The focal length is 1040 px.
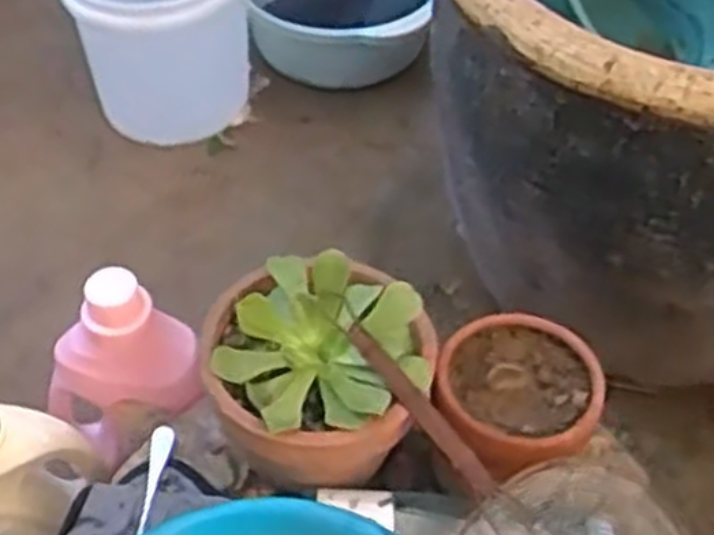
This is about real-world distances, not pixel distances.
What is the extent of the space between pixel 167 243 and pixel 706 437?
0.691 meters

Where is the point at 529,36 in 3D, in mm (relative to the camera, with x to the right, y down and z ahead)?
(136, -183, 833)

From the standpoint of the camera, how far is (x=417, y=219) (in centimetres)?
136.9

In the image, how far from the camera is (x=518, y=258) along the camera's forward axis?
3.445 feet

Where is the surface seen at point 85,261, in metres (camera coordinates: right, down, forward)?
(-0.349, -0.008, 1.311)

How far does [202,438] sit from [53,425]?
0.428ft

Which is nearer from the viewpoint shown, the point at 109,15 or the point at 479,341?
the point at 479,341

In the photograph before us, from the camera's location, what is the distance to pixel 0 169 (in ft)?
4.659

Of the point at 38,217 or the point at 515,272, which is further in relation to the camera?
the point at 38,217

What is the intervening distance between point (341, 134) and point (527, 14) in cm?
65.1

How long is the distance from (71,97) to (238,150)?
11.06 inches

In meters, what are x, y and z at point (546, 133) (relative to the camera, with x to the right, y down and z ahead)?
(0.157, -0.112, 0.881)

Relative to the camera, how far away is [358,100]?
4.916ft

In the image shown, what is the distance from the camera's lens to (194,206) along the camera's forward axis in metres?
1.413

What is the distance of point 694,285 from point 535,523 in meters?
0.310

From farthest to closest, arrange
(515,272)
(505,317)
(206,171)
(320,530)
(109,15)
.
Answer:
1. (206,171)
2. (109,15)
3. (515,272)
4. (505,317)
5. (320,530)

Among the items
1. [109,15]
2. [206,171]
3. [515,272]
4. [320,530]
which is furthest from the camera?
[206,171]

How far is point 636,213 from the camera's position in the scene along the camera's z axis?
890 millimetres

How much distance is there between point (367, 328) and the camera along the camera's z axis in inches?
31.75

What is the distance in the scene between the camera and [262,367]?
2.654ft

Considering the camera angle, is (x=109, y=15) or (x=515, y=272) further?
(x=109, y=15)

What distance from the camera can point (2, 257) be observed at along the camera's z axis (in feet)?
4.267
